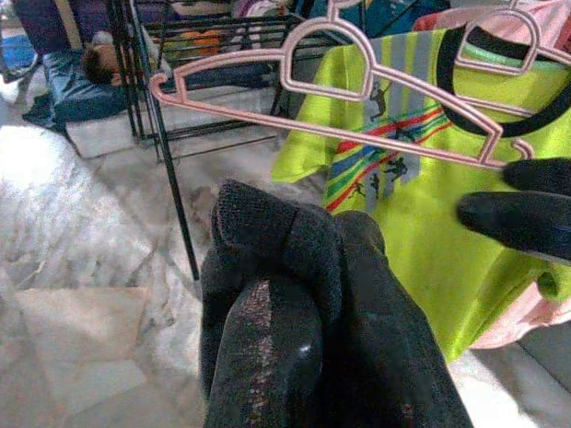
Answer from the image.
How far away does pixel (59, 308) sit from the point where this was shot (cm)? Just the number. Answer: 91.1
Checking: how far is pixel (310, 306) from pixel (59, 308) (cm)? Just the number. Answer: 103.0
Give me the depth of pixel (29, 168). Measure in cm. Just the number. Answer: 126.6
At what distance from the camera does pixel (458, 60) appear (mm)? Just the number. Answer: 403
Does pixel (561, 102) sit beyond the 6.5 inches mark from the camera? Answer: Yes.
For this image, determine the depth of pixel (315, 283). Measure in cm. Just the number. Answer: 6.8
